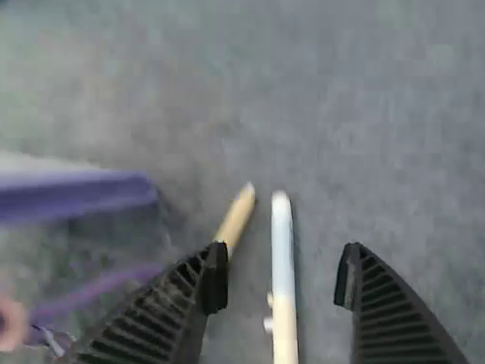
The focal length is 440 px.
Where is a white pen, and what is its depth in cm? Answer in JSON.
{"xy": [281, 300], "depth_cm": 22.8}
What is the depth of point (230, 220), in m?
0.259
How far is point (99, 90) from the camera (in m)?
0.333
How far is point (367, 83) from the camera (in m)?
0.309
